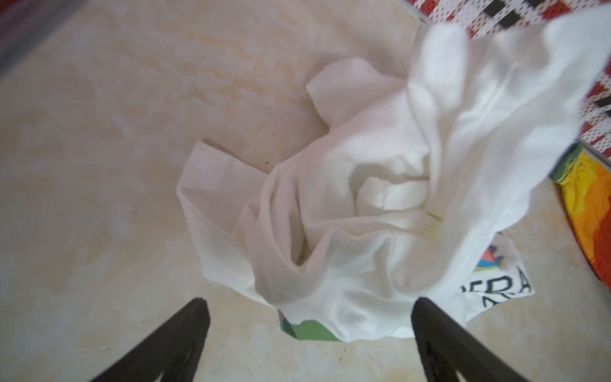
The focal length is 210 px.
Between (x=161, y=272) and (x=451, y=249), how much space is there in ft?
0.616

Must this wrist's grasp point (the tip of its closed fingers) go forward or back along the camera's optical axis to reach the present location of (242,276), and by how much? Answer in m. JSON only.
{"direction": "forward", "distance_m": 0.074}

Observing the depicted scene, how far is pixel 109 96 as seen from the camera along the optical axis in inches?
6.67

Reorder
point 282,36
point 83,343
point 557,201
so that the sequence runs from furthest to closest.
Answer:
point 557,201, point 282,36, point 83,343

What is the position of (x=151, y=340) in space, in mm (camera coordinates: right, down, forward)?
(-50, 45, 68)

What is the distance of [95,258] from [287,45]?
9.41 inches

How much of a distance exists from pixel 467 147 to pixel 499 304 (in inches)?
8.63

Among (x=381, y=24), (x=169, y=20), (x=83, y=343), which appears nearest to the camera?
(x=83, y=343)

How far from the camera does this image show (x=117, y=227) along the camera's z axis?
0.153 meters

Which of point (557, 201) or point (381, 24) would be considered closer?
point (381, 24)

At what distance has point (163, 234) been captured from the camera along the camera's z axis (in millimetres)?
160

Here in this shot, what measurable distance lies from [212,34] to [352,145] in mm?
180

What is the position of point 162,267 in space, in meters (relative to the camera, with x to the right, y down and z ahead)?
(-0.107, 0.053, 0.155)

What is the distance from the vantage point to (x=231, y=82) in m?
0.202

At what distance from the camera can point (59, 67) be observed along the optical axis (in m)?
0.164

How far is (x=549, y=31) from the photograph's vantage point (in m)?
0.102

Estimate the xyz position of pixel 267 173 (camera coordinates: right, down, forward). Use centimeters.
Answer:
(-3.8, -1.3, 19.3)

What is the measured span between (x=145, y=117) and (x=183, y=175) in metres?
0.054

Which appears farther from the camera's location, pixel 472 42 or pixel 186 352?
pixel 472 42

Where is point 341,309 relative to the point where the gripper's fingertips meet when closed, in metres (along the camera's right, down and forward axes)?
(0.020, 0.017, 0.036)

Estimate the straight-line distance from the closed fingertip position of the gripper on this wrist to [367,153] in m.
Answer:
0.093

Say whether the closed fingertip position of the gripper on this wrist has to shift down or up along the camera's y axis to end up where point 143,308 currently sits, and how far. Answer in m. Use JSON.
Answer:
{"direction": "down", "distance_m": 0.025}

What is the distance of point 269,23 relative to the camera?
229mm

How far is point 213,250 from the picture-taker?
0.167m

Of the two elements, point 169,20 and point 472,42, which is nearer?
point 472,42

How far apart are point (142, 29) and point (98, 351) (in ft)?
0.766

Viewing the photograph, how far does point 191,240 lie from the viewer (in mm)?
164
